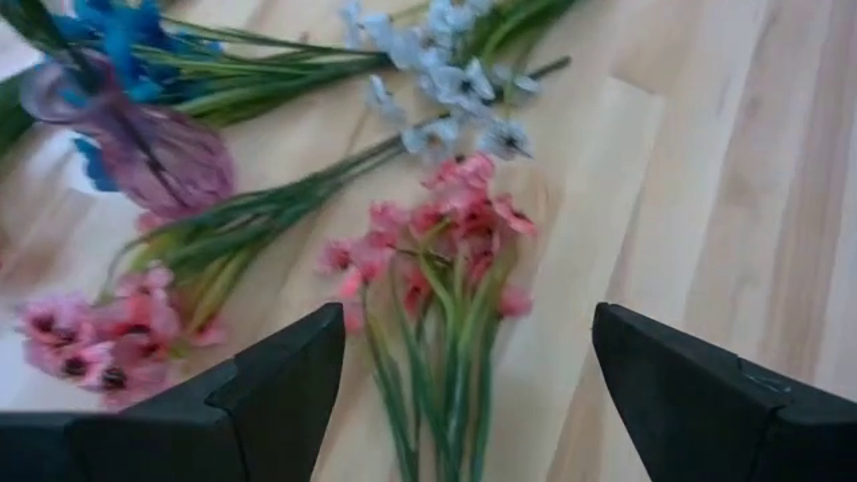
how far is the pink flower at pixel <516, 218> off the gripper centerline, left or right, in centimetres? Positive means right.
3.5
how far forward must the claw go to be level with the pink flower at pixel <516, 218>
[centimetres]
13.3
